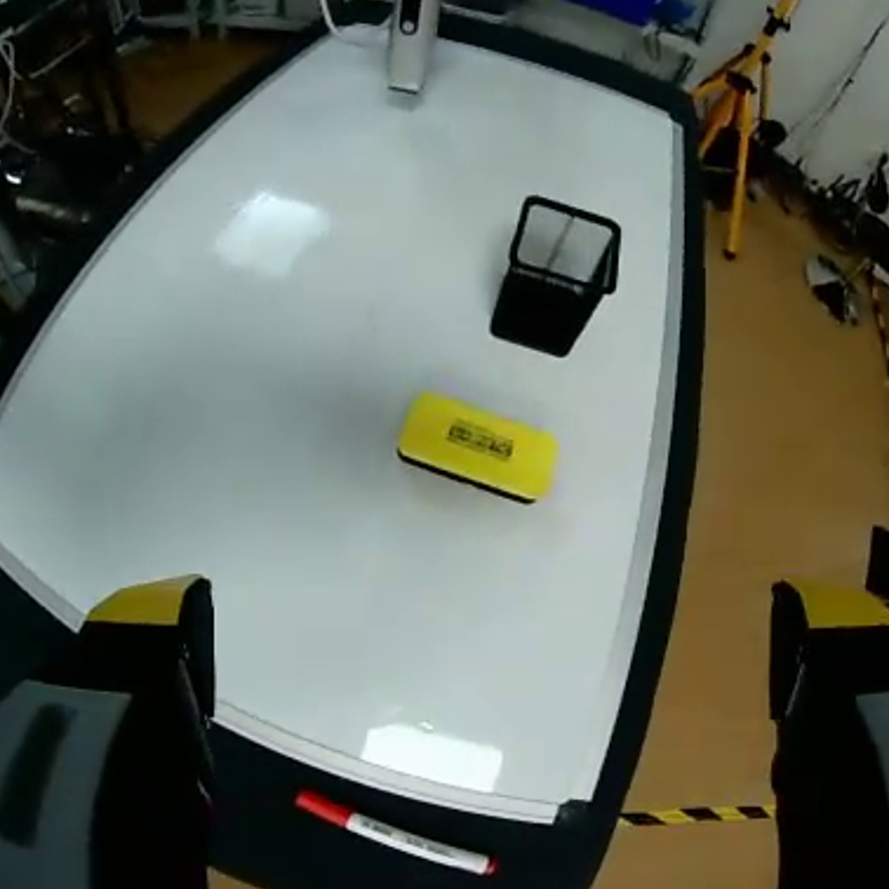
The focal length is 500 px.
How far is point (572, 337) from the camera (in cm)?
39.5
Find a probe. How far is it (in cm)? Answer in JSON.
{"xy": [405, 41], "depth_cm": 44.1}
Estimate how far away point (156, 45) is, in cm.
186.8
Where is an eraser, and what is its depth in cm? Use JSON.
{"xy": [473, 445], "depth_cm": 34.3}
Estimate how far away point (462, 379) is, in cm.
39.6
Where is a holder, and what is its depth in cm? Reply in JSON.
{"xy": [553, 278], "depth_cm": 33.9}
